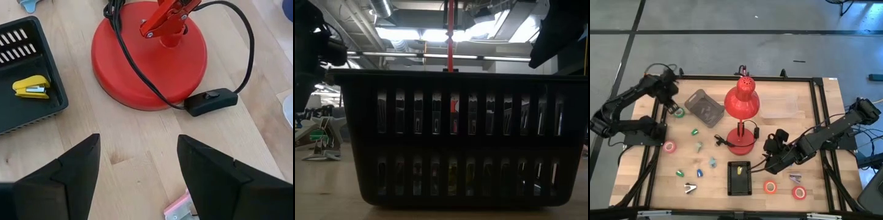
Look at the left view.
how should u move the fingers to reach the pink stapler remover located at (181, 207) (side, height, depth)
Tell me briefly.
Roughly 5.5 centimeters to the right, 12.3 centimeters down and 7.2 centimeters forward.
If the gripper were to line up with the yellow stapler located at (32, 87), would it shift left or right? Tell me briefly.
Left!
How far ahead of your fingertips is the yellow stapler located at (32, 87), counting only the way the gripper faces? Tell me briefly.
Around 13.1 centimeters forward.
